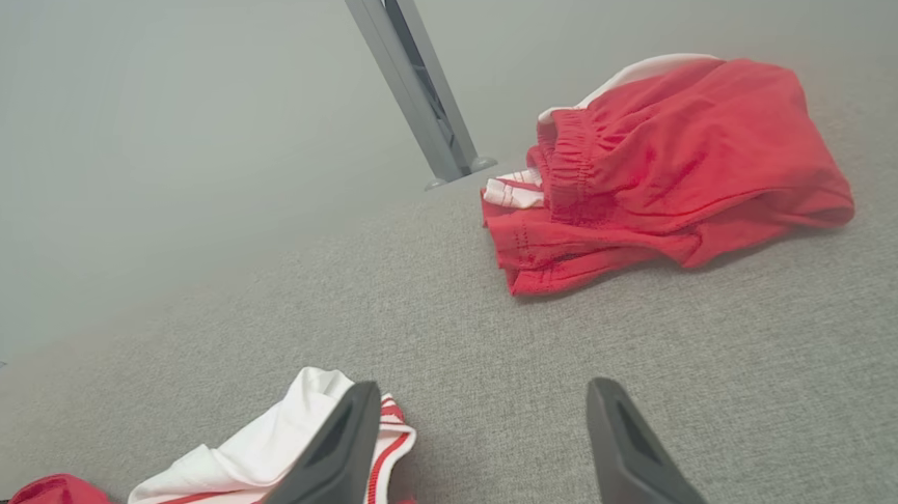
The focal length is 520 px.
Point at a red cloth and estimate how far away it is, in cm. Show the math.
Pixel: (687, 167)
Opposite edges: (486, 224), (816, 128)
Apparent size = sqrt((816 - 486)^2 + (224 - 128)^2) = 344 px
Real size ≈ 15.4 cm
Distance from the camera = focal length * real size / apparent size = 520 * 15.4 / 344 = 23.3 cm
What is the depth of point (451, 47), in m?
0.619
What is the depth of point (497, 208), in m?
0.333
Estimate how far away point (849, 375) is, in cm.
17.9
